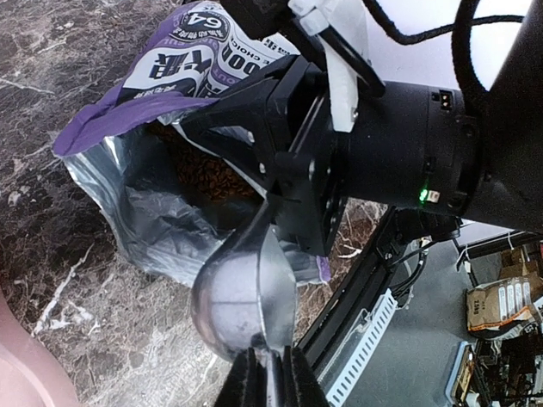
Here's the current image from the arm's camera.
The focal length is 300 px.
the purple-and-white bag at (194, 48) camera range - 20.4 cm
real distance the point at (395, 335) to the metal scoop at (241, 292) - 46.0 cm
depth offset the point at (36, 225) relative to the metal scoop at (241, 292) - 12.4 cm
lens-to-point at (395, 335) distance - 44.7 cm
direct distance the purple-and-white bag at (194, 48)–the point at (80, 255) - 21.4 cm
the point at (145, 99) z-depth - 15.6 cm
the point at (95, 148) minus the point at (239, 307) depth - 6.1 cm
